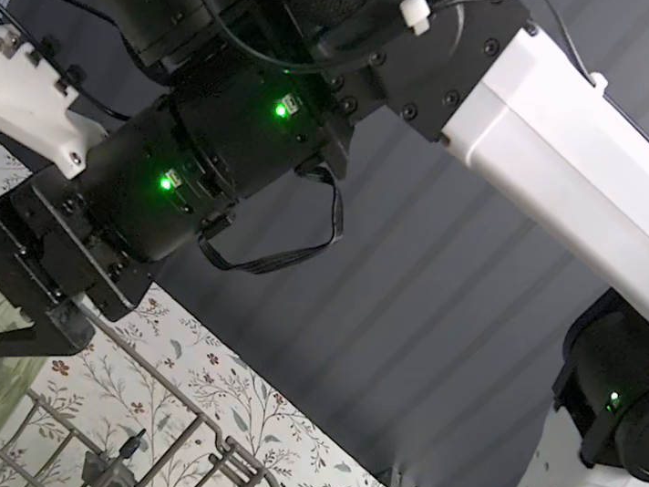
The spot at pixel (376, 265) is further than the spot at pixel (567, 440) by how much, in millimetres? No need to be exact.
Approx. 359 mm.

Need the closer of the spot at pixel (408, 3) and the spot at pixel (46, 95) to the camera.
The spot at pixel (408, 3).

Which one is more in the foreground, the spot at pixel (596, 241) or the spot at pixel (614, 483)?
The spot at pixel (596, 241).

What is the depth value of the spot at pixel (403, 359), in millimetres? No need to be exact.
Approx. 763 mm.

